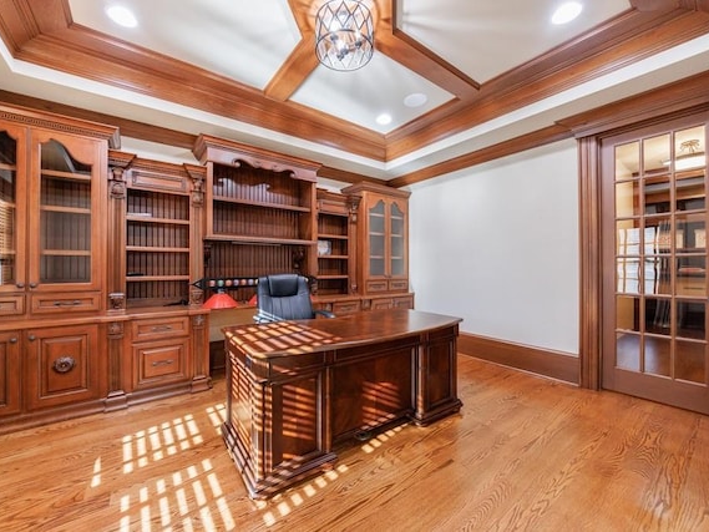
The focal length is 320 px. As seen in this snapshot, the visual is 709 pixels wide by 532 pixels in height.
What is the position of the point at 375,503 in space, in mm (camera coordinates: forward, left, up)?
(1620, -107, -1204)

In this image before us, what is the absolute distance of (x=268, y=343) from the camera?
182 cm

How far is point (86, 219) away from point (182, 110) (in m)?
1.24

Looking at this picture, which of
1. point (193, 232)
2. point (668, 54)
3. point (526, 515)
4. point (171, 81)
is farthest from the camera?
point (193, 232)

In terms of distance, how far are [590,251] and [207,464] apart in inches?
142

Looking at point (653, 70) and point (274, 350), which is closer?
point (274, 350)

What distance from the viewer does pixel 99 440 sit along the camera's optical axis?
7.09 ft

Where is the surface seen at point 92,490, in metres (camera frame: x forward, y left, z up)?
(1.69, 1.39, -1.19)

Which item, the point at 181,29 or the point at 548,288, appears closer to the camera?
the point at 181,29

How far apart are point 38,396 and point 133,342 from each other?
662 millimetres

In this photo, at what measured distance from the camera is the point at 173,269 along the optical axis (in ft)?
10.9

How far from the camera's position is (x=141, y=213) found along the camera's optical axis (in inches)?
122

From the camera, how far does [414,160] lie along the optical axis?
4.09 metres

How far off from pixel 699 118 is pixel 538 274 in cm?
173

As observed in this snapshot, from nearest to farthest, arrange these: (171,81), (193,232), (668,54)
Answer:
(668,54), (171,81), (193,232)

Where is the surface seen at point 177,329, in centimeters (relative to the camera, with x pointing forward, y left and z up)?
(291, 161, -58)

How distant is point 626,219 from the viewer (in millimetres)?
2927

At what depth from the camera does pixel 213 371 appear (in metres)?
3.48

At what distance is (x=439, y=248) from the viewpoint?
4.59 m

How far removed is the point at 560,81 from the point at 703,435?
2.85 m

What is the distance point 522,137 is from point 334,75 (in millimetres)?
2076

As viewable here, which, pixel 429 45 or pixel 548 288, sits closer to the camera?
pixel 429 45

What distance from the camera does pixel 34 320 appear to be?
232 centimetres
